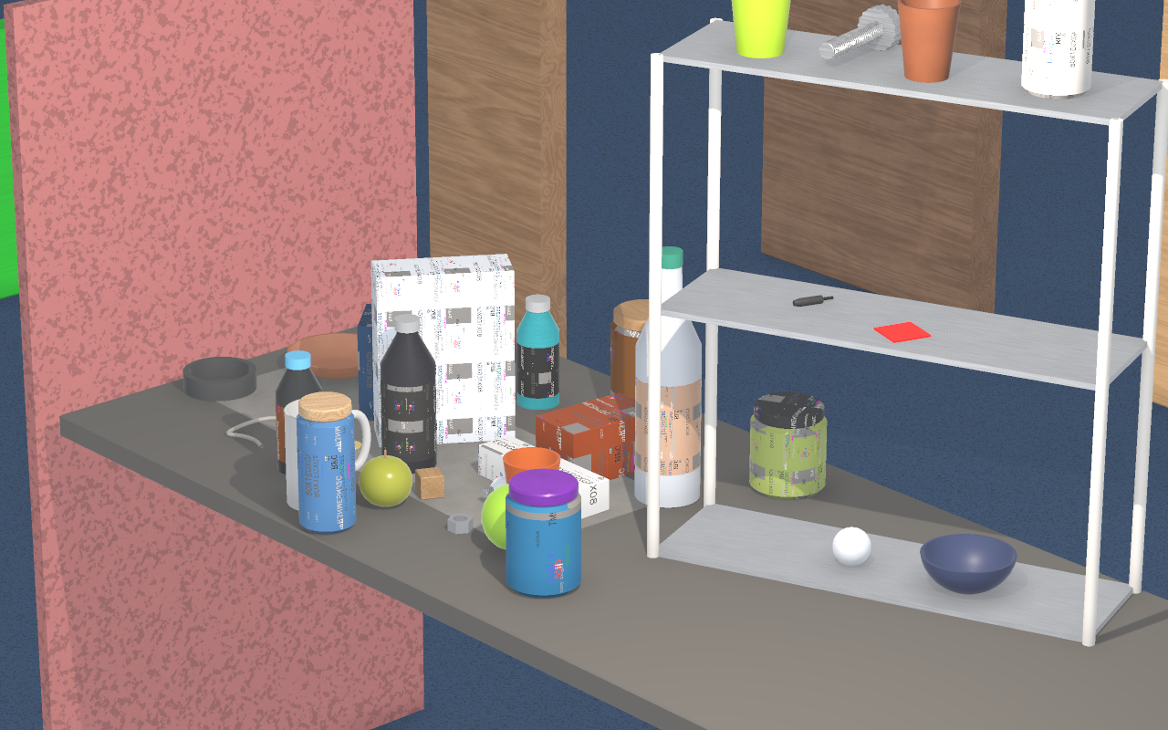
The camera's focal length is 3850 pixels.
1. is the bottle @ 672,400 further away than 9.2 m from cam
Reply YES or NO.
NO.
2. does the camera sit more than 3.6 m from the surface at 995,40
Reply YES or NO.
YES.
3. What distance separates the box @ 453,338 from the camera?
Roughly 4.58 m from the viewpoint.
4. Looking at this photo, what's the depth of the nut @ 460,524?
Around 4.37 m.
